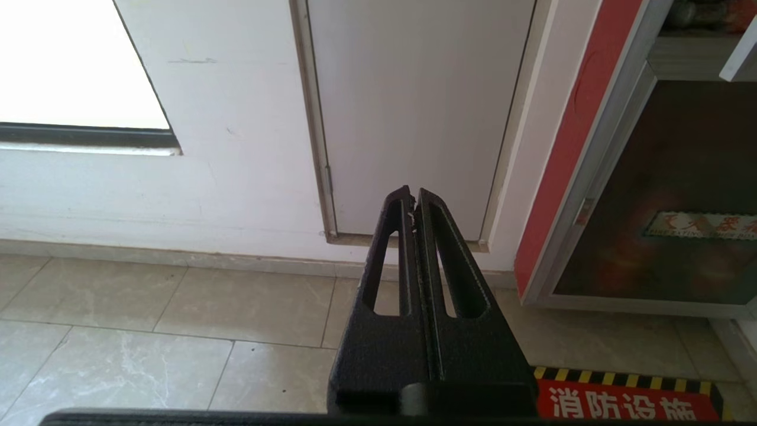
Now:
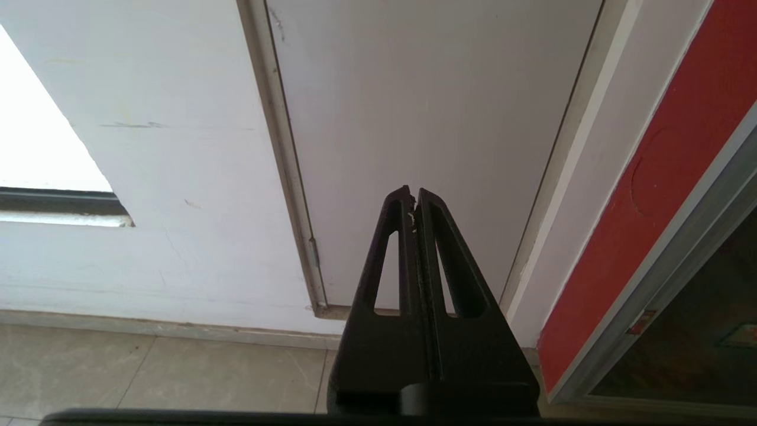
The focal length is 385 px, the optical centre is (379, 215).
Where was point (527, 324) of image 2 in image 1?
[506, 247]
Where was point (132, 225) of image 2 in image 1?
[181, 153]
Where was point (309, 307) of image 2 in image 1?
[322, 233]
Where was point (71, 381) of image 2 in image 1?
[119, 300]
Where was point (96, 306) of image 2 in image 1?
[139, 237]
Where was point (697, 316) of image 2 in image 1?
[625, 206]
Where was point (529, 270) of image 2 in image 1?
[503, 191]
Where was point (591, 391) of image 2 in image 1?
[554, 290]
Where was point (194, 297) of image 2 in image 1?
[225, 225]
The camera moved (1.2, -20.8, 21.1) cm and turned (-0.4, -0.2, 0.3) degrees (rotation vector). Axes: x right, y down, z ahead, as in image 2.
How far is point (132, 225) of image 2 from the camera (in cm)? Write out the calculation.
In image 1: (181, 153)
Lens distortion: small
Without the rotation = (181, 153) rotated by (0.4, 0.2, -0.3) degrees = (182, 151)
Shift in y = 151 - 225 = -74 px
Pixels from centre = 151 - 215 = -64 px
Depth = (focal length * move down - pixels from centre * move ahead) / shift = (385 * (-20.8) - (-64) * 21.1) / (-74) = (-8008 - (-1350.4)) / (-74) = -6657.6 / (-74) = 90.0 cm
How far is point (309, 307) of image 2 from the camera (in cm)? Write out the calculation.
In image 1: (322, 233)
Lens distortion: small
Without the rotation = (322, 233) rotated by (0.4, 0.2, -0.3) degrees = (323, 231)
Shift in y = 231 - 307 = -76 px
Pixels from centre = 231 - 215 = 16 px
Depth = (focal length * move down - pixels from centre * move ahead) / shift = (385 * (-20.8) - 16 * 21.1) / (-76) = (-8008 - 337.6) / (-76) = -8345.6 / (-76) = 109.8 cm
